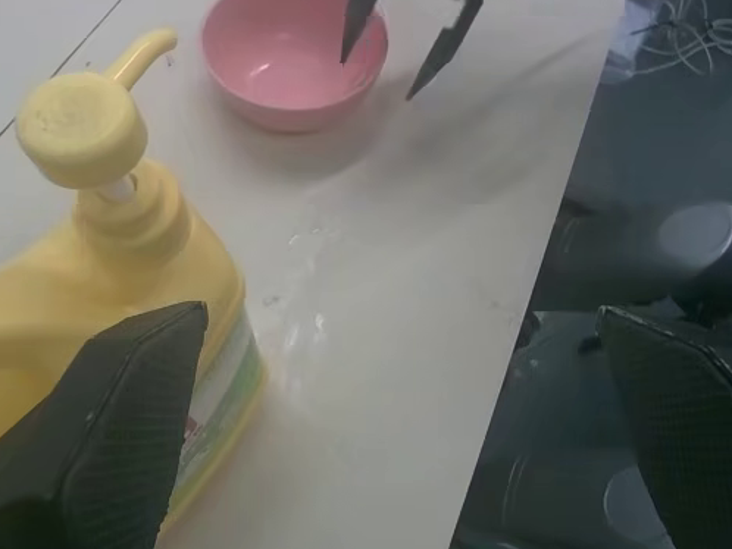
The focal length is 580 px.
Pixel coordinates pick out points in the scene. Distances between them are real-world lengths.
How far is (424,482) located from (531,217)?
0.185m

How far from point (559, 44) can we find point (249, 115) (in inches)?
9.75

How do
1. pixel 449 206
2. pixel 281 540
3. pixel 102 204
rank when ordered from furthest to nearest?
1. pixel 449 206
2. pixel 281 540
3. pixel 102 204

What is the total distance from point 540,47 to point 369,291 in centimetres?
24.5

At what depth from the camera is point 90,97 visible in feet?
0.458

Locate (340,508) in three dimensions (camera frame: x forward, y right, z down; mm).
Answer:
(310, -14, 126)

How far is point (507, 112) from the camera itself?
423 millimetres

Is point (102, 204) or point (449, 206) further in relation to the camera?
point (449, 206)

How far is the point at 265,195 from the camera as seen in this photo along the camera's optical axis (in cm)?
38.9

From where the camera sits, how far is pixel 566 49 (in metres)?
0.450

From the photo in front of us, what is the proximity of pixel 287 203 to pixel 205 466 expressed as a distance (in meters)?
0.180

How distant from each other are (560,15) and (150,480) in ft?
1.608

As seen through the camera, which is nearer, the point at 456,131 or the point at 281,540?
the point at 281,540

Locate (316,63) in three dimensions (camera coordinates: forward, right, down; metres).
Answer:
(0.438, -0.038, -0.160)

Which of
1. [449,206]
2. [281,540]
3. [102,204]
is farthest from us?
[449,206]

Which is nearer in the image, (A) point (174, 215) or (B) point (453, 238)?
(A) point (174, 215)

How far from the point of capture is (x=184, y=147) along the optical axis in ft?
1.317

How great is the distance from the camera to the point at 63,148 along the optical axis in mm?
134

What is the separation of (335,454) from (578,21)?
1.258ft

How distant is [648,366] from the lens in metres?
0.085

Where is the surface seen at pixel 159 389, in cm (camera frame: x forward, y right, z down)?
(8.0, -2.9, 1.6)

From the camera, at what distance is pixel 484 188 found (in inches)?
15.61

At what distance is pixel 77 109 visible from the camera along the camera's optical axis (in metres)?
0.138
